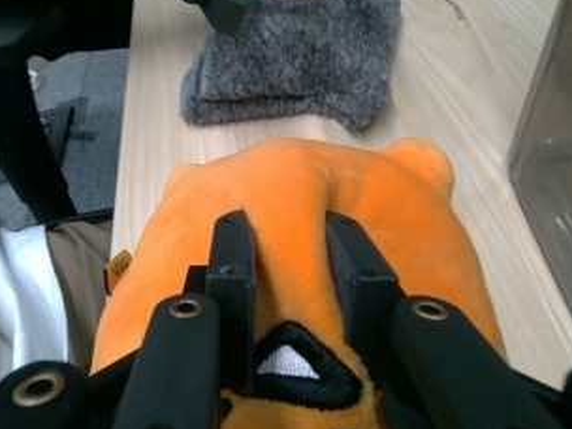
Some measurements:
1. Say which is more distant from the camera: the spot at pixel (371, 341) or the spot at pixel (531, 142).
the spot at pixel (531, 142)
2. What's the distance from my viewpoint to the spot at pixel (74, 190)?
approximately 1134 millimeters
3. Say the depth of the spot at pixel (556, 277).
approximately 195 millimeters
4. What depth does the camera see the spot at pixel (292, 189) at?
approximately 102 millimeters
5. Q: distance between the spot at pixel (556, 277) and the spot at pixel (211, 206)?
approximately 164 millimeters
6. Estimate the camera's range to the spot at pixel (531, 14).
approximately 309 millimeters
